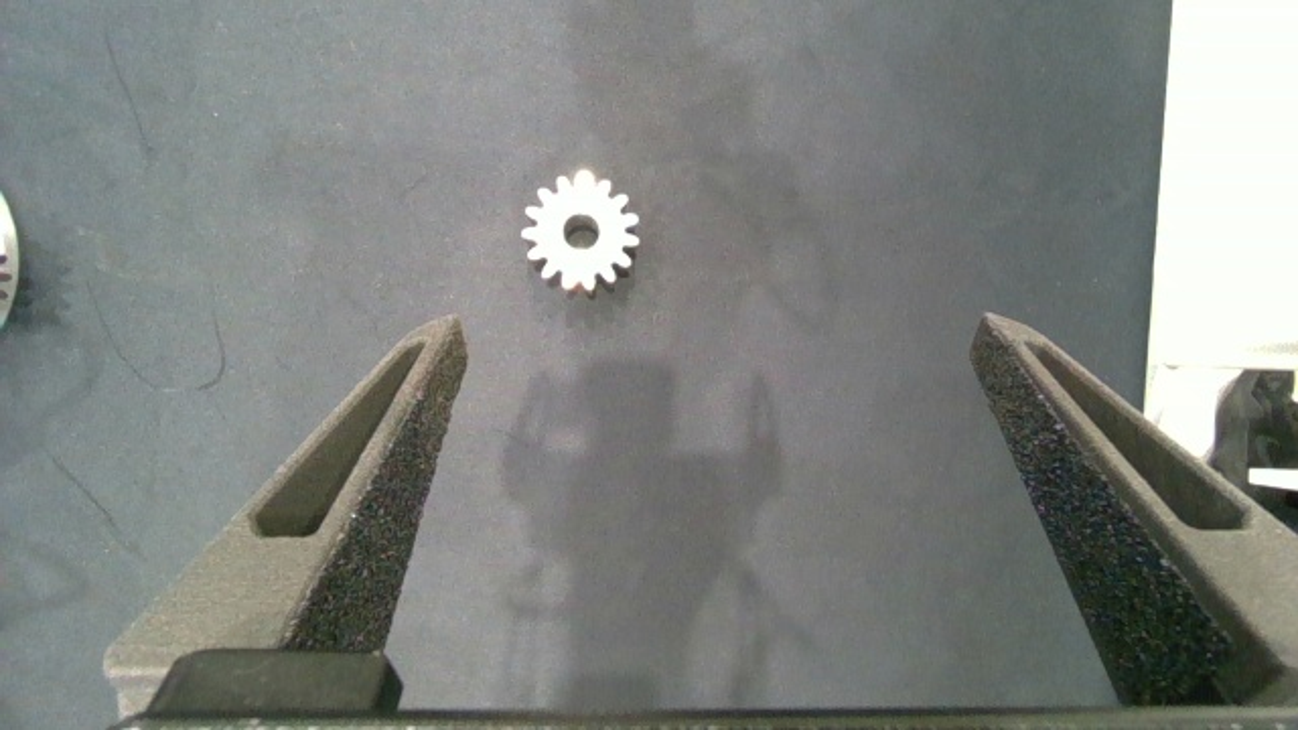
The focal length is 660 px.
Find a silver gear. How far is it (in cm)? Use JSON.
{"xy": [579, 203], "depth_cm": 28.7}
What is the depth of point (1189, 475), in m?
0.09
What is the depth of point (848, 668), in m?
0.33
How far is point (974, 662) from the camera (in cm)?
33.7
